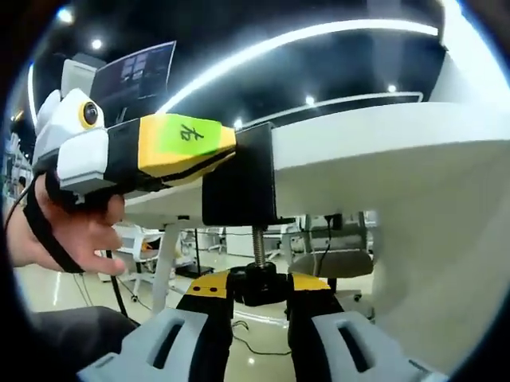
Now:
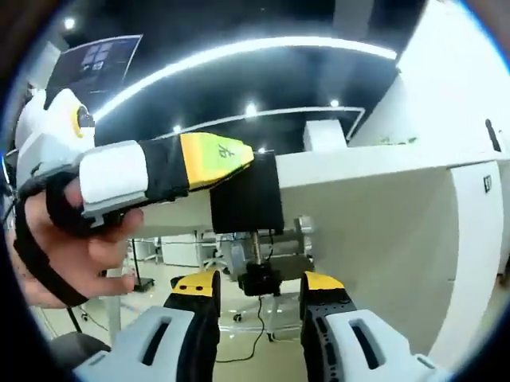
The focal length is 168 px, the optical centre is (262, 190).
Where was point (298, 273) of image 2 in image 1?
[352, 271]
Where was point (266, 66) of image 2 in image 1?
[315, 55]
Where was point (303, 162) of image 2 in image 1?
[303, 135]
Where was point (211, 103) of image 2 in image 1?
[268, 97]
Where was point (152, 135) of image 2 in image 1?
hidden
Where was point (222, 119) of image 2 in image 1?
[282, 112]
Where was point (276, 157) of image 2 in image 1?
[273, 132]
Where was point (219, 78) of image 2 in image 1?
[271, 72]
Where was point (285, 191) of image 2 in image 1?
[285, 175]
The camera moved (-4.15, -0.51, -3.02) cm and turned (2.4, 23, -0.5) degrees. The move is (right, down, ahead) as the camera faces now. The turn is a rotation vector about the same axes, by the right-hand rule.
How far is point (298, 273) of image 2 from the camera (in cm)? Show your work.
Same point in image 1: (352, 271)
Lens distortion: too large to triangulate
Depth by eye ≈ 84.3 cm
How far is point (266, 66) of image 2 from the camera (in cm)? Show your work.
Same point in image 1: (315, 55)
Lens distortion: too large to triangulate
Depth by eye ≈ 210.3 cm
